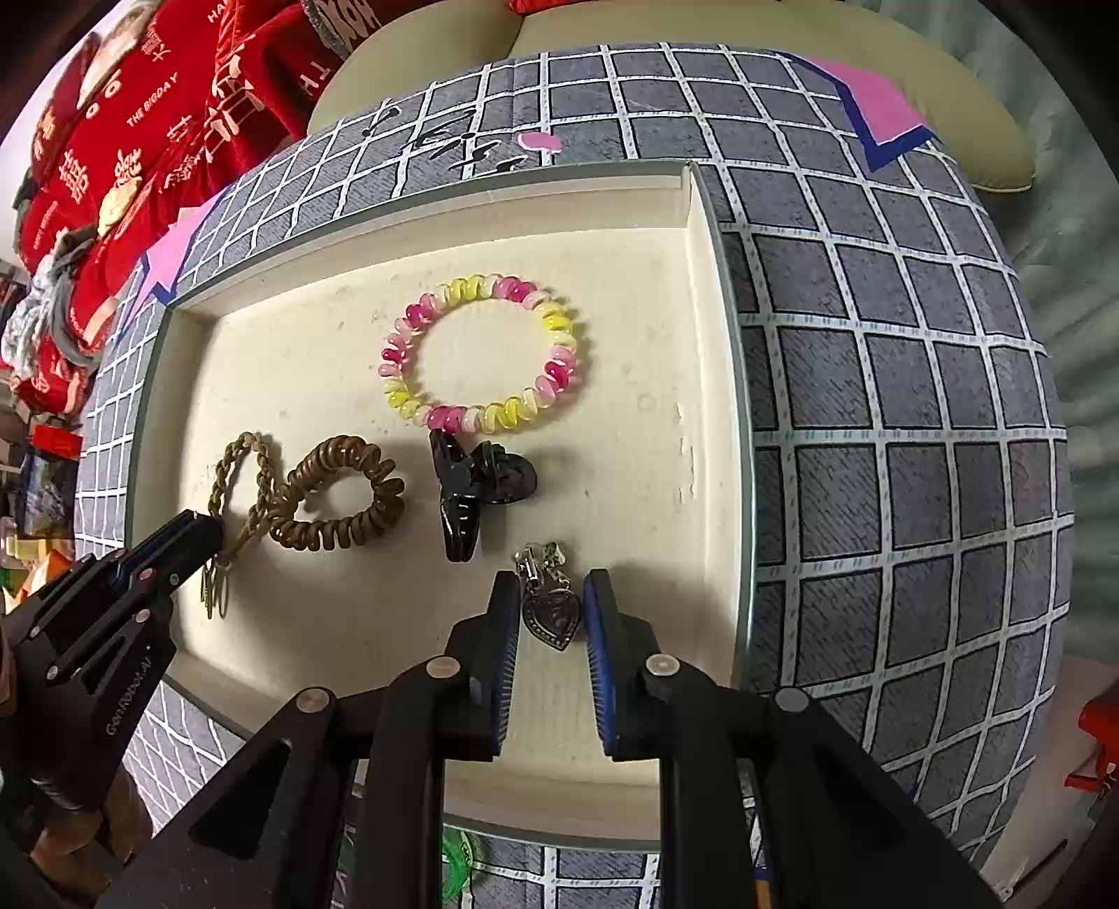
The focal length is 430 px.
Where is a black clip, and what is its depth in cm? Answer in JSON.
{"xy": [480, 477], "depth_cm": 12.3}
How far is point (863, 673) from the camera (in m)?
0.108
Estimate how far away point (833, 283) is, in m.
0.127
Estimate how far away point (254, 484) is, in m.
0.163
